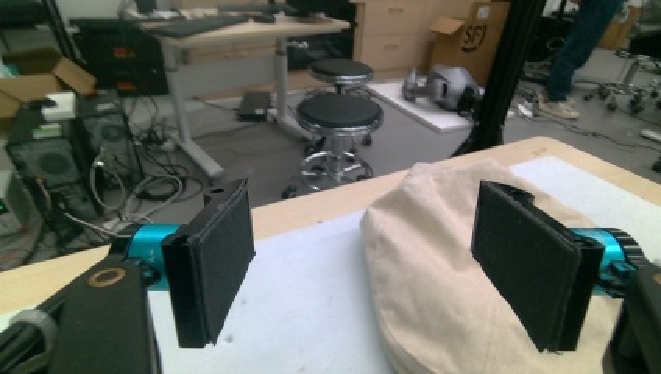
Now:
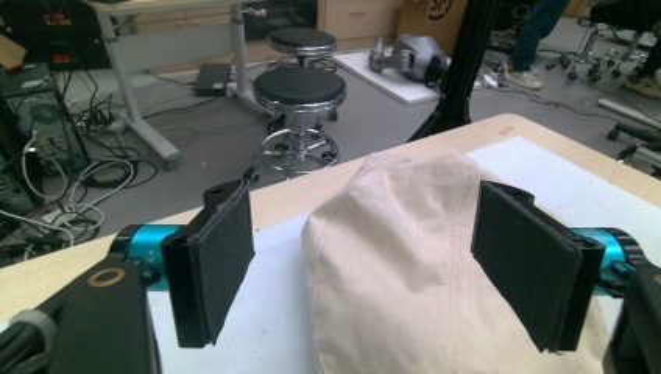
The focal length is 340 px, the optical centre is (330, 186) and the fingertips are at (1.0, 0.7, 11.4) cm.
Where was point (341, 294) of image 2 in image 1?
[399, 265]
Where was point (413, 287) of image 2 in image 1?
[457, 267]
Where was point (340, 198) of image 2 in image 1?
[394, 193]
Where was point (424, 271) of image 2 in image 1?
[466, 255]
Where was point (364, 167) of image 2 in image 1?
[410, 173]
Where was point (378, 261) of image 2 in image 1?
[427, 244]
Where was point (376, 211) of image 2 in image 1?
[425, 203]
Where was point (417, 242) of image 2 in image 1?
[459, 231]
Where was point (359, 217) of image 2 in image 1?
[410, 209]
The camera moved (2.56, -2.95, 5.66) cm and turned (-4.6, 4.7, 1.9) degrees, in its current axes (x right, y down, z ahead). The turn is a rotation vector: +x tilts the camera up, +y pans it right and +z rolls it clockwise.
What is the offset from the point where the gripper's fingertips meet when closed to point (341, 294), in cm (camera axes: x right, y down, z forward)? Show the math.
Match in image 1: (399, 265)
Lens distortion: small
Without the rotation = (399, 265) rotated by (4.6, -4.7, -1.9) degrees = (372, 234)
Shift in y = 234 - 294 = -60 px
Pixels from centre = 234 - 186 = 48 px
Depth = (focal length · move down - pixels from centre · move ahead) / shift = (340 · (-2.95) - 48 · 5.66) / (-60) = (-1003 - 271.68) / (-60) = -1274.68 / (-60) = 21.2 cm
Right of the camera = (x - centre x) · depth / focal length = (341 - 330) · 21.2 / 340 = 0.7 cm
Down from the camera = (y - centre y) · depth / focal length = (294 - 186) · 21.2 / 340 = 6.7 cm
Offset = (right, down, depth) - fingertips = (0.7, 6.7, 21.2) - (1.0, 0.7, 11.4) = (-0.3, 6.0, 9.8) cm
Between the fingers? no
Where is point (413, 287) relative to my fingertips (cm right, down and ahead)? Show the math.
Match in image 1: (457, 267)
Lens distortion: small
Without the rotation = (457, 267) rotated by (4.6, -4.7, -1.9) degrees = (427, 233)
Shift in y = 233 - 287 = -54 px
Pixels from centre = 233 - 186 = 47 px
Depth = (focal length · move down - pixels from centre · move ahead) / shift = (340 · (-2.95) - 47 · 5.66) / (-54) = (-1003 - 266.02) / (-54) = -1269.02 / (-54) = 23.5 cm
Right of the camera = (x - centre x) · depth / focal length = (413 - 330) · 23.5 / 340 = 5.7 cm
Down from the camera = (y - centre y) · depth / focal length = (287 - 186) · 23.5 / 340 = 7.0 cm
Offset = (right, down, depth) - fingertips = (5.7, 7.0, 23.5) - (1.0, 0.7, 11.4) = (4.7, 6.3, 12.1) cm
Between the fingers? no
